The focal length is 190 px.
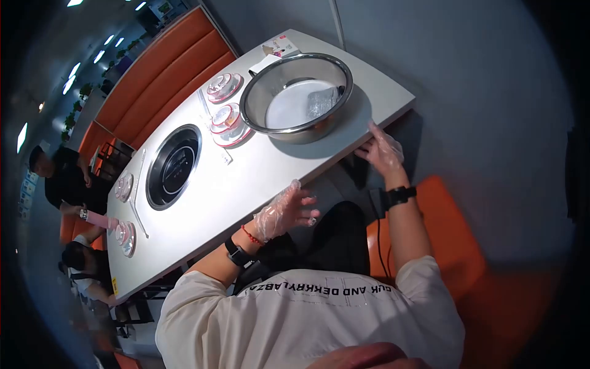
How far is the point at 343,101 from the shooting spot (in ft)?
1.139

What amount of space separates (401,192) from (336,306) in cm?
27.5

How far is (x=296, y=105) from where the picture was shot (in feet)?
1.618

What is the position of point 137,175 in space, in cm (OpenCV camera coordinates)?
(-80.1, 0.2, 73.0)

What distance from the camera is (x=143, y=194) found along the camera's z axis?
0.647m

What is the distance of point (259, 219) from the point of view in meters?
0.378

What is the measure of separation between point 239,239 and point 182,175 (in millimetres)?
467

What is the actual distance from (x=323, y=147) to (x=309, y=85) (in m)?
0.201

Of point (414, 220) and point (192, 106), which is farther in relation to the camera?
point (192, 106)

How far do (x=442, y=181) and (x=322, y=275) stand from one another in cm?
52.8

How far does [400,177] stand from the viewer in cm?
36.6

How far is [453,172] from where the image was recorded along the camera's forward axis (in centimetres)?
47.2

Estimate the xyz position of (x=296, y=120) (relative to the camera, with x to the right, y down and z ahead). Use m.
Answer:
(0.011, -0.141, 0.472)

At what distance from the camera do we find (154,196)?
2.289 ft

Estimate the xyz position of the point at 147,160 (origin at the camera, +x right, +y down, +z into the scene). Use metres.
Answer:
(-0.716, -0.073, 0.732)

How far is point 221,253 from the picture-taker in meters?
0.354

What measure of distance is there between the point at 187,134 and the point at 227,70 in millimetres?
357

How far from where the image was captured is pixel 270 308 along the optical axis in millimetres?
185

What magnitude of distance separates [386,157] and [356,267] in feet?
1.032
